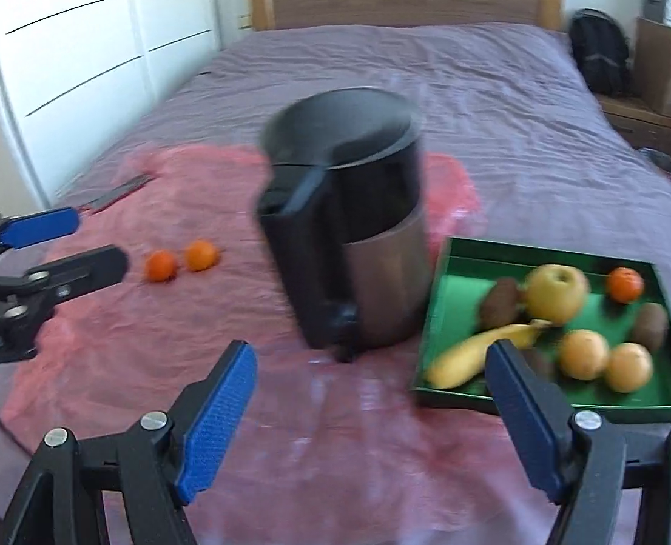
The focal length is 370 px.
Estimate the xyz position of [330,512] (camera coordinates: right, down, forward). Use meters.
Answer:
(-0.008, 0.192, 0.254)

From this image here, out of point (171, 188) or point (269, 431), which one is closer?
point (269, 431)

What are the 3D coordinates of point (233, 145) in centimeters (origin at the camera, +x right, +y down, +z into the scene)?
(-22.7, -27.2, 76.0)

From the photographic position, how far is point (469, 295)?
0.41 m

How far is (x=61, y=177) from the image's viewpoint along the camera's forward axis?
1.01 meters

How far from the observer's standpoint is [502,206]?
51.6 centimetres

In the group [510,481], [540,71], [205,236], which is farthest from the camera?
[540,71]

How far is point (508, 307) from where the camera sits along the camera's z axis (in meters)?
0.35

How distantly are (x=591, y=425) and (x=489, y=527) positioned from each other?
0.23 metres

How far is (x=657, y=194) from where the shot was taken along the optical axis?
1.674 feet

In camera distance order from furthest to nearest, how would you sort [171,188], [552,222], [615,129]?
[615,129] → [171,188] → [552,222]

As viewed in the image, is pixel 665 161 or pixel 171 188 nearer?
pixel 171 188

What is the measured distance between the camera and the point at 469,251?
0.45 m

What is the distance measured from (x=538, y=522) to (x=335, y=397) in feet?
0.69

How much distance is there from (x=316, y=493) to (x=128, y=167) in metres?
0.82

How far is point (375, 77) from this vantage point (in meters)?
1.05

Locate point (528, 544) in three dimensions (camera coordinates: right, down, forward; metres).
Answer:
(0.138, 0.212, 0.200)

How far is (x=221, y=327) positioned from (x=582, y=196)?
22.97 inches

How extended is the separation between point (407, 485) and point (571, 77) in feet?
4.70

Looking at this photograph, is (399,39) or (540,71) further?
(399,39)

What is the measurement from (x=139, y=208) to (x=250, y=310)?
35.2 cm

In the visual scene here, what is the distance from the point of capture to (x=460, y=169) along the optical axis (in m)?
0.48

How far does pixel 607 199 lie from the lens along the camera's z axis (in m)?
0.50
